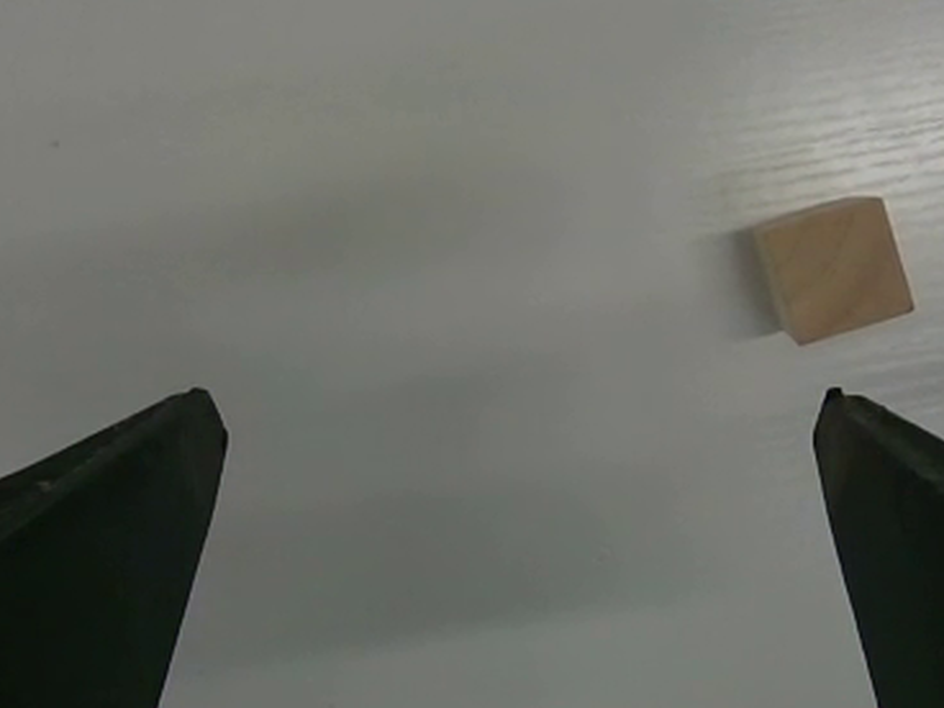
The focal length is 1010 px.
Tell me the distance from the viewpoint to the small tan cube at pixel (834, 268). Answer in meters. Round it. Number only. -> 0.24
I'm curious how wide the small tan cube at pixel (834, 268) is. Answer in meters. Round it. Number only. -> 0.03
